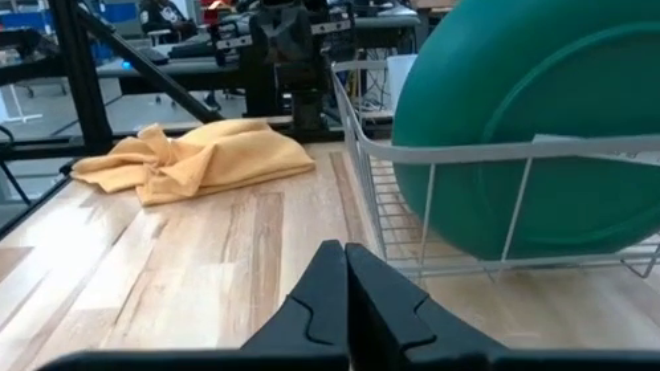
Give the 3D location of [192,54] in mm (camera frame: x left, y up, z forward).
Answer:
(377, 358, 1164)

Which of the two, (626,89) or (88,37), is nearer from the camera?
(626,89)

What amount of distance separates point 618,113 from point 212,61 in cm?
97.7

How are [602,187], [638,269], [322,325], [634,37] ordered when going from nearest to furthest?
[322,325], [634,37], [602,187], [638,269]

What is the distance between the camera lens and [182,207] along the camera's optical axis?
535mm

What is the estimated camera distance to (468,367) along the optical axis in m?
0.04

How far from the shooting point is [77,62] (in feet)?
2.20

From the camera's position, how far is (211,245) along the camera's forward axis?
44.9 cm

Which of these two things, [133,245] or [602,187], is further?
[133,245]

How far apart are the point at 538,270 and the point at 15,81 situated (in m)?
0.83

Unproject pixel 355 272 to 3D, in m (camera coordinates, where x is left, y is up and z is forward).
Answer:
(-0.005, -0.017, 0.086)

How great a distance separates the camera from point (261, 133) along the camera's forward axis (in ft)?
2.14

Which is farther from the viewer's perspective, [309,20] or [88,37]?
[88,37]

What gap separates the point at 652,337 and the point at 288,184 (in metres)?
0.41

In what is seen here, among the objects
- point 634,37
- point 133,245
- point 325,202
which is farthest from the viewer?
point 325,202

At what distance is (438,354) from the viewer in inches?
2.24

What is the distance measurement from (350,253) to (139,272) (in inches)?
14.46

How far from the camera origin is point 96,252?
440 mm

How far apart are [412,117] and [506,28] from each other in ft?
0.24

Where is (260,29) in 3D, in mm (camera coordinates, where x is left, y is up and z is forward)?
(86, 191, 526)

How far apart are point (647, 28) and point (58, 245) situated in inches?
21.13

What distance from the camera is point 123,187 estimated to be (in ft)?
1.93

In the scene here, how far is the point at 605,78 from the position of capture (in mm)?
261
